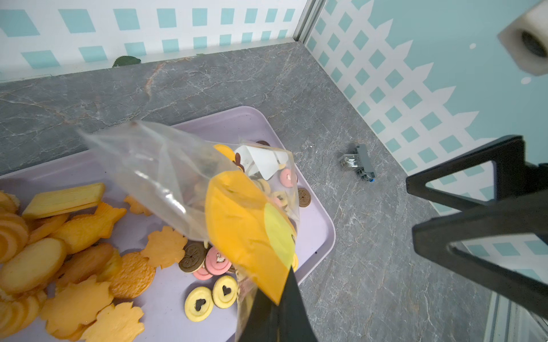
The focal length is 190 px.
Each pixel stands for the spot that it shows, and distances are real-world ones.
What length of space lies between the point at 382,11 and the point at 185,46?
0.428 m

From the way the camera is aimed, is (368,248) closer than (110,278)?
No

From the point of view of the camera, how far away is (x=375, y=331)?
0.278 meters

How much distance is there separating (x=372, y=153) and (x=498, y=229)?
15.19 inches

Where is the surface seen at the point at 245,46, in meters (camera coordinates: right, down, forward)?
(-0.079, -0.280, 0.480)

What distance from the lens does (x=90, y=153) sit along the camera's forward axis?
23.4cm

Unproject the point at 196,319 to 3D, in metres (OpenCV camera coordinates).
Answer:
(-0.086, 0.155, 0.206)

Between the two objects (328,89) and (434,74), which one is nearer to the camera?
(434,74)

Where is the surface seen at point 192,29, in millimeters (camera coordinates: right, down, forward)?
(-168, -257, 382)

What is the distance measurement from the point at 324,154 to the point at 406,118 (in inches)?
9.46

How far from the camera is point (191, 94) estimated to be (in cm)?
33.2

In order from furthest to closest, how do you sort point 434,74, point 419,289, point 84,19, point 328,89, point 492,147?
point 328,89
point 434,74
point 419,289
point 84,19
point 492,147

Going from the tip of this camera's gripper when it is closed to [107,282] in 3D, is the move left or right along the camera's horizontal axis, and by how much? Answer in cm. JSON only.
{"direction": "left", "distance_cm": 15.2}

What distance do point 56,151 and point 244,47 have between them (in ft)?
1.331

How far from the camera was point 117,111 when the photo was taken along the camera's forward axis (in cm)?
27.4

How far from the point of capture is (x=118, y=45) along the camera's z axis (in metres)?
0.324

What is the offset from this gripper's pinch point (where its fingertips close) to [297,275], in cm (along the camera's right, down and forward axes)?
(2.9, 9.3, 17.3)

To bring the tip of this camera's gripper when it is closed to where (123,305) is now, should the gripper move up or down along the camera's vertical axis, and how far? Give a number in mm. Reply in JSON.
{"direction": "down", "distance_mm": 73}

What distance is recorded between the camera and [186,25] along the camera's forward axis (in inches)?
14.61

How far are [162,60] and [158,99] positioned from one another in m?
0.086

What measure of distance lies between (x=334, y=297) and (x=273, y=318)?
0.265 m

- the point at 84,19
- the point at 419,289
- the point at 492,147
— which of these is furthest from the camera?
the point at 419,289

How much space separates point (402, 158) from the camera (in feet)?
1.646

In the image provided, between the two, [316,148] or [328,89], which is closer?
[316,148]

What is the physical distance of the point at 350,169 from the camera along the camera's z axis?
0.392 metres

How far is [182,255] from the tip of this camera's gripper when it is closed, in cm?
16.9

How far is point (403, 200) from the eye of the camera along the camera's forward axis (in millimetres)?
418
